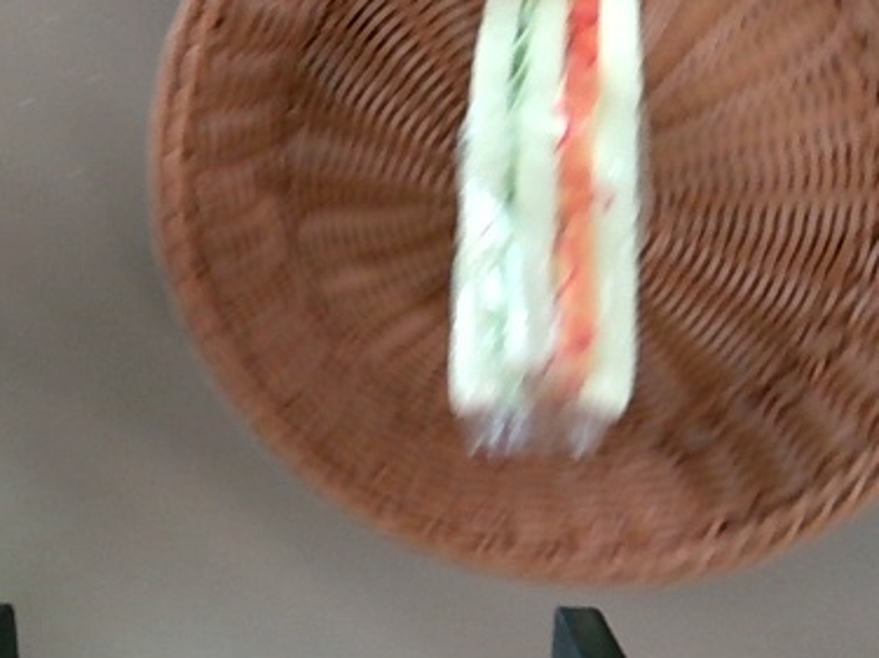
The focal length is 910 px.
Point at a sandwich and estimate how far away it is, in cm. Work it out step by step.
Location: (547, 223)
Endpoints: (458, 200), (641, 208)
Size in the image = √((641 - 458)² + (208 - 200)²) = 183 px
Physical size ≈ 5.2 cm
Depth = focal length × physical size / size in the image = 910 × 5.2 / 183 = 25.9 cm
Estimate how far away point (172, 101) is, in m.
0.319
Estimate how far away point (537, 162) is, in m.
0.267
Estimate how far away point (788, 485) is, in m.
0.325
